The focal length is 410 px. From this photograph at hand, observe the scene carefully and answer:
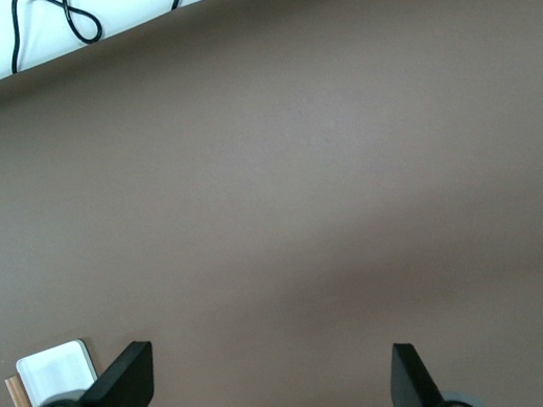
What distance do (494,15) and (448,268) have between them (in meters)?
0.34

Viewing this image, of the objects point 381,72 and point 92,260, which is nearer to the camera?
point 381,72

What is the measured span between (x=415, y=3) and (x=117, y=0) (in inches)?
16.04

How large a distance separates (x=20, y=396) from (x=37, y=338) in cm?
11.8

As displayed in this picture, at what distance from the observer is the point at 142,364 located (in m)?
0.14

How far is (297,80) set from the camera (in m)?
0.54

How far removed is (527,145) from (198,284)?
0.48m

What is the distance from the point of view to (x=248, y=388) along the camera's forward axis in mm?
581

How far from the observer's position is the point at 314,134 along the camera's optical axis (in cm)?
54.4

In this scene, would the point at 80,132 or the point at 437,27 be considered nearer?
the point at 437,27

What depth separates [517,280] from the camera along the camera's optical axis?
51.3cm

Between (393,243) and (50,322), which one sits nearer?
(393,243)

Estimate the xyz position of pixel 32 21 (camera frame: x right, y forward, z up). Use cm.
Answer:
(-34.0, 59.6, 26.1)

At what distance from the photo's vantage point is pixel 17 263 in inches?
24.61

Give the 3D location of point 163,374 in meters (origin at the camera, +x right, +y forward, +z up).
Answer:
(-0.156, 0.600, -0.248)

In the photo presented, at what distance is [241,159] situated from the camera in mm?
562

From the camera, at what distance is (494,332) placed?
1.714 feet

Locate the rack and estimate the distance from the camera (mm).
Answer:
(55,375), 625 mm
